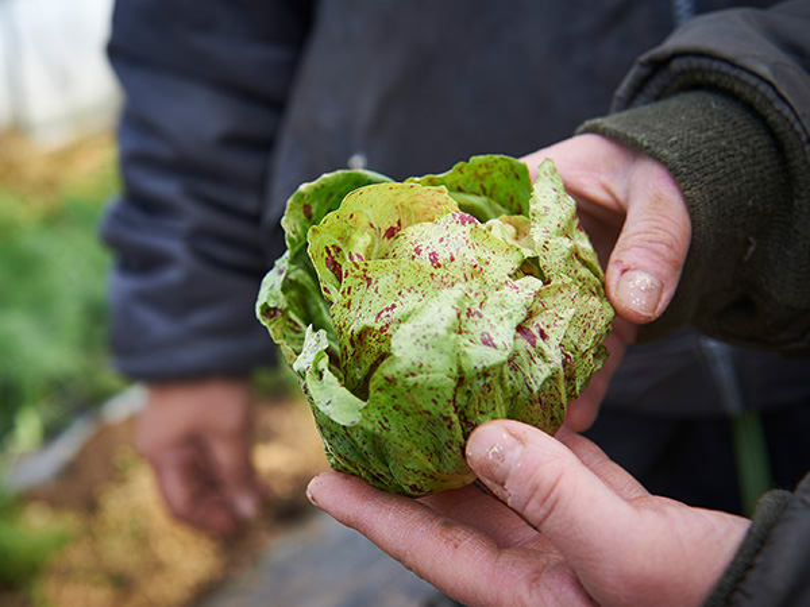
- What's the distance from my viewpoint to the knit cuff seen at <712, 197> in cm?
- 33.0 cm.
- How much jaw opening does the knit cuff seen at <712, 197> require in cm?
- 8.5 cm.
